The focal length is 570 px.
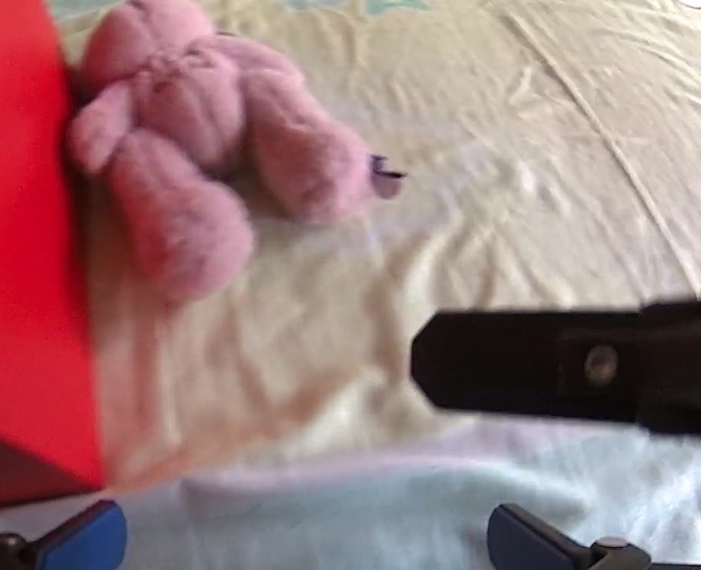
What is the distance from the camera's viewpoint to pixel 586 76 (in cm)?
27.1

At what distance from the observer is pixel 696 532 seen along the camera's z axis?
0.158 m

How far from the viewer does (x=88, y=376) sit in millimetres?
182

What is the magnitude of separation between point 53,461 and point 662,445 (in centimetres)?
19.8

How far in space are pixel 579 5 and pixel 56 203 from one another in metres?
0.315

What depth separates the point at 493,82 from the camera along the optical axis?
26.4 centimetres

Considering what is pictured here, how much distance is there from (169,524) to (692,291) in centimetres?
21.8

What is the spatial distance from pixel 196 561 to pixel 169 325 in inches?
3.29

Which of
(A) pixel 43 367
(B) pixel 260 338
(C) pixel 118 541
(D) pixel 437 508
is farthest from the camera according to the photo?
(B) pixel 260 338

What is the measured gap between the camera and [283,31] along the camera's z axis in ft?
0.931

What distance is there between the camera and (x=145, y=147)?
19.6cm

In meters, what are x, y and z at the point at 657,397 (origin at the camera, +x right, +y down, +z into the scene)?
(0.038, 0.013, 0.063)

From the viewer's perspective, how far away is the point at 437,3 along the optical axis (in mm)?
300

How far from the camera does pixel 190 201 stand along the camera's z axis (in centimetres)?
17.6

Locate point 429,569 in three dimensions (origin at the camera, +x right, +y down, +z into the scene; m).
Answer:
(0.025, 0.085, 0.156)

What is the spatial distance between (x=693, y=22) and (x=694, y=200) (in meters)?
0.187

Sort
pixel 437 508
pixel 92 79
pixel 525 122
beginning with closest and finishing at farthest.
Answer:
pixel 437 508 → pixel 92 79 → pixel 525 122

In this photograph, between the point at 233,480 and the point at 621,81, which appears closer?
the point at 233,480

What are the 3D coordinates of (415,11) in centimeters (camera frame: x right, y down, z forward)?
(3.8, -15.5, 29.4)

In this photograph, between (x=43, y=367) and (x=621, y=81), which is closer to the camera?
(x=43, y=367)

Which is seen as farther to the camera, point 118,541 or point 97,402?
point 97,402

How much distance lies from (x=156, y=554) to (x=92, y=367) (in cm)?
7.1

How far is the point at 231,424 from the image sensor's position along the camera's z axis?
17.8cm
